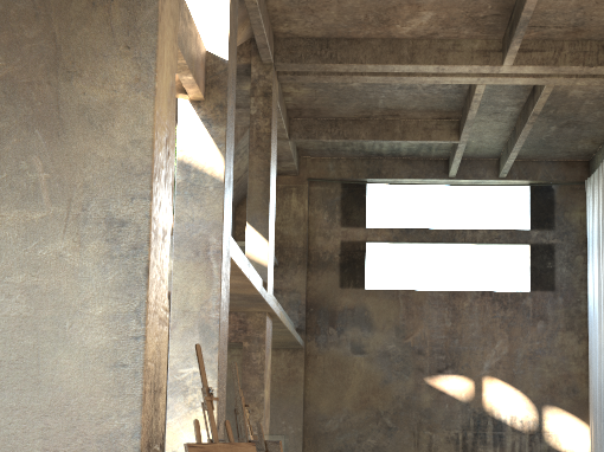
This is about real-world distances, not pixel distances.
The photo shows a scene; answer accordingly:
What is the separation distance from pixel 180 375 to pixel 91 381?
6.91 metres

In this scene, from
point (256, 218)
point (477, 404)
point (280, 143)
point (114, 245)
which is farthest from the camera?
point (477, 404)

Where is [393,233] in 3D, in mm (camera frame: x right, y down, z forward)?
(2635, 231, 29789)

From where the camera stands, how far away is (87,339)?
5.82m

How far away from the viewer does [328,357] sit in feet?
95.9

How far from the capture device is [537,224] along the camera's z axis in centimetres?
2959

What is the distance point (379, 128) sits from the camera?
2621 centimetres

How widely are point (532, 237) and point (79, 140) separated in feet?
81.3

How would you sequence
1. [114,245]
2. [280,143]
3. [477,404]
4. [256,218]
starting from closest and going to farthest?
[114,245], [256,218], [280,143], [477,404]

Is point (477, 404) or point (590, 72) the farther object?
point (477, 404)

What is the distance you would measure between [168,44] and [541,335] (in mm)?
24123

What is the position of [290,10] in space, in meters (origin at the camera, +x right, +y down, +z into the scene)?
(-0.20, -3.99, 19.74)

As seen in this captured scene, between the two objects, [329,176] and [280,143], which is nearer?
[280,143]

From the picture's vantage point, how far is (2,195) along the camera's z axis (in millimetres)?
6010

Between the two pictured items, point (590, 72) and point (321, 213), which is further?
point (321, 213)

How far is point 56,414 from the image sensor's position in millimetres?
5746

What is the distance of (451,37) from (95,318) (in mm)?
16063

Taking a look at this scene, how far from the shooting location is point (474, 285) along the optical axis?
2260 inches

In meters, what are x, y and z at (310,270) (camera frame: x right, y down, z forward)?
(0.26, 1.28, 29.74)

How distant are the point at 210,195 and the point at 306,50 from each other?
867 centimetres

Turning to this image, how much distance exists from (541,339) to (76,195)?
80.6ft

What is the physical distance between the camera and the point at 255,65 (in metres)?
21.0

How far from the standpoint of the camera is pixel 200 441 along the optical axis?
19.1 ft
